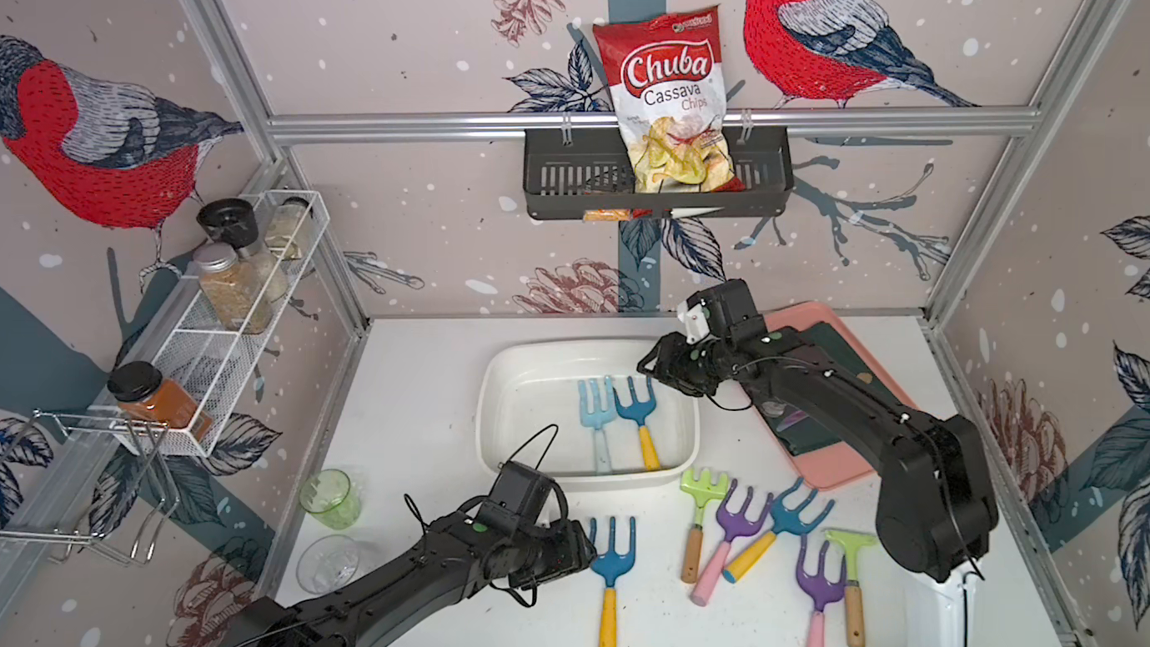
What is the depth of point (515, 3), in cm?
85.0
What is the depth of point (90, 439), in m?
0.62
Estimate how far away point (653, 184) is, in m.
0.89
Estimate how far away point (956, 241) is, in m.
1.15
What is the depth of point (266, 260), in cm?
80.1
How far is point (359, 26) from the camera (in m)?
0.87
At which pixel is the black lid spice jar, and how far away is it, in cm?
(232, 222), 74.5 cm
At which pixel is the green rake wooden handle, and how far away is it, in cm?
(702, 489), 97.7 cm
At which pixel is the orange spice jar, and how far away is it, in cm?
(140, 388), 59.7 cm
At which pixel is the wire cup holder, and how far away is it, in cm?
(74, 483), 58.9 cm
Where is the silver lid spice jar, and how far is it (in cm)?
(232, 288), 72.8 cm
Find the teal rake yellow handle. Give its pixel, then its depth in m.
(784, 521), 0.942 m
